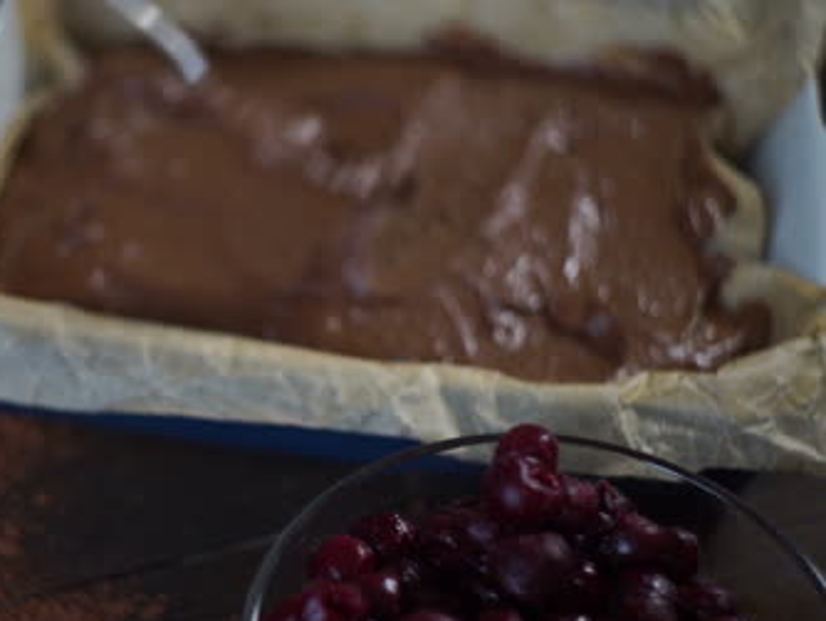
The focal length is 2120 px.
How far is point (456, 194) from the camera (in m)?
0.634
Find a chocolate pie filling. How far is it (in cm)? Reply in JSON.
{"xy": [382, 214], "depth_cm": 62.9}
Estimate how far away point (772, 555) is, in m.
0.498
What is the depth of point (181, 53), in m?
0.684
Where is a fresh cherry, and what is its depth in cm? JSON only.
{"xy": [532, 567], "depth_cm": 46.6}
